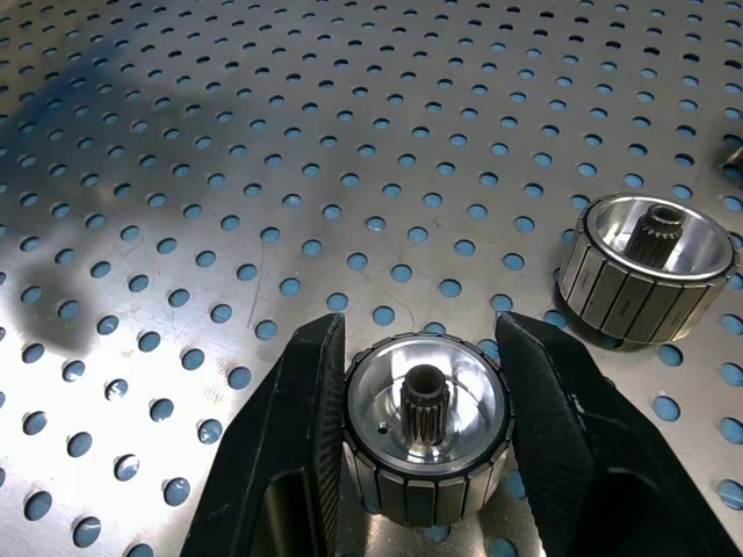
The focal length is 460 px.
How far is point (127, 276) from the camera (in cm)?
15.4
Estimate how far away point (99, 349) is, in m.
0.139
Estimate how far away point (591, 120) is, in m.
0.182
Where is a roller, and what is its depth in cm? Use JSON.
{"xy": [426, 436], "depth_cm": 8.6}
